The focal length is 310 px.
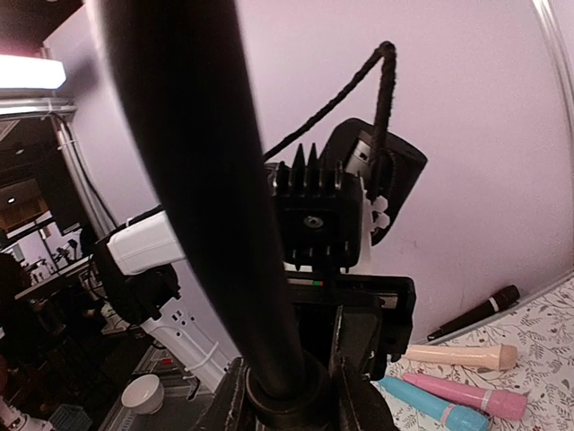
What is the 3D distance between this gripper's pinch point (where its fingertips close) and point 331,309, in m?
0.059

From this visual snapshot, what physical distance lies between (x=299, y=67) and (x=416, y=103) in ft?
0.695

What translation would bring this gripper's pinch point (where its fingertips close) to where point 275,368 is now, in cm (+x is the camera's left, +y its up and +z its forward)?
(0.4, 2.1, -3.7)

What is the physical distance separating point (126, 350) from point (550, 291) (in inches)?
128.73

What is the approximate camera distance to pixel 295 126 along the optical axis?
1.670ft

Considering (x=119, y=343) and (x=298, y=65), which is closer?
(x=298, y=65)

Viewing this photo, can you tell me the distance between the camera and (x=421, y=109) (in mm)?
479

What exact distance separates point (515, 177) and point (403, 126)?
0.268m

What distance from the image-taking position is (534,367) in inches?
14.12

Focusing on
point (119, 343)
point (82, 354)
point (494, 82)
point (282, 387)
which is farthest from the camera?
point (119, 343)

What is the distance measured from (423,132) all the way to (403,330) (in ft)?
1.416

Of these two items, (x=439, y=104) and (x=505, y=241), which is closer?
(x=439, y=104)

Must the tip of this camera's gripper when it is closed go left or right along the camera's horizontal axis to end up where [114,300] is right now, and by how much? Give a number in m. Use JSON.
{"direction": "left", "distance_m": 0.230}

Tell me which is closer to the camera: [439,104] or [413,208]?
[439,104]

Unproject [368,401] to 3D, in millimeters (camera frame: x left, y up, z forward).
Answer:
(-20, -46, 64)

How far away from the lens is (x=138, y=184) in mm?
560

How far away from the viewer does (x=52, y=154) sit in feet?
1.805

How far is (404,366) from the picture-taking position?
519 mm

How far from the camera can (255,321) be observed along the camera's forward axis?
4.5 cm

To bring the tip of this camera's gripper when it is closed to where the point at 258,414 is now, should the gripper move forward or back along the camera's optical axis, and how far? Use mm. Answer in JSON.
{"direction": "back", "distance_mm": 22}

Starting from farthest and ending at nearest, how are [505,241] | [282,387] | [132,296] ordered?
1. [505,241]
2. [132,296]
3. [282,387]

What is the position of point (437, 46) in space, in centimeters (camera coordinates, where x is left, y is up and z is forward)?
(-26.3, 29.5, 44.0)

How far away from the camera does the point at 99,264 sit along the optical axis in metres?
0.332

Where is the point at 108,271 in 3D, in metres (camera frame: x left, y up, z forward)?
(0.223, -0.072, 0.331)

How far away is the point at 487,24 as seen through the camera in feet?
1.353

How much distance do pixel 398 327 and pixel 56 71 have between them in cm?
63.6

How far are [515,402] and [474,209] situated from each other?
1.188 feet
